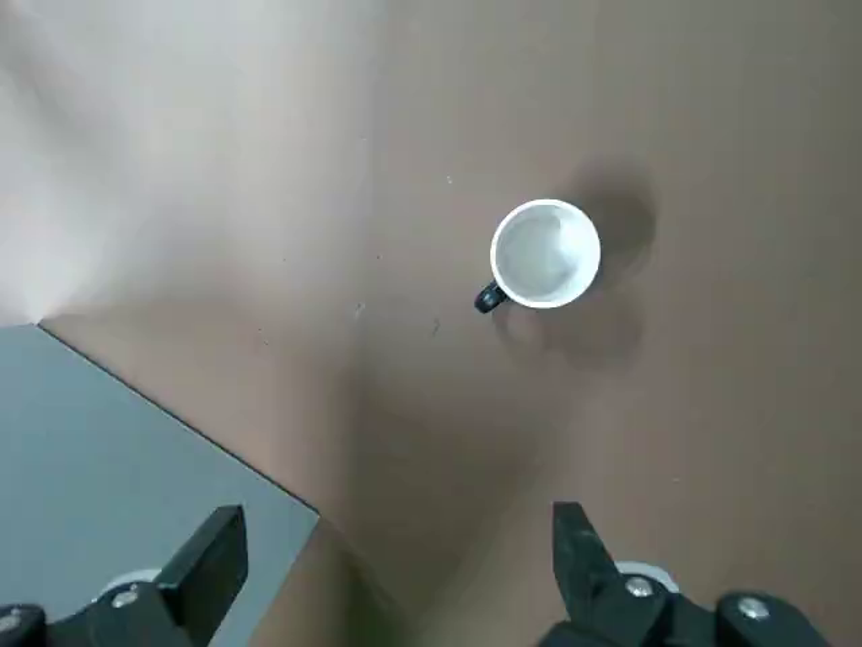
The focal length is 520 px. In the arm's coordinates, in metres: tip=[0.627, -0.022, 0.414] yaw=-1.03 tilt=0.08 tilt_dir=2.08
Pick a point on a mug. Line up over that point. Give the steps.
Mug: at (546, 248)
Spot straight below the gripper: (457, 333)
Offset right in the picture ≈ 0.092 m
Offset up in the picture ≈ 0.088 m
Picture right, in the arm's axes = (cos(yaw), sin(yaw)) = (cos(-1.03), sin(-1.03)) = (0.515, -0.857)
Picture up, in the arm's axes = (-sin(yaw), cos(yaw)) = (0.857, 0.515)
Move = offset right × picture right + offset up × picture up = 0.092 × (0.515, -0.857) + 0.088 × (0.857, 0.515) = (0.123, -0.034) m
Target = tip + move = (0.627, -0.022) + (0.123, -0.034) = (0.750, -0.056) m
Length of the move = √(0.123² + (-0.034)²) = 0.128 m
Lined up to begin with (within 0.02 m)? 0.128 ≥ 0.02, so no
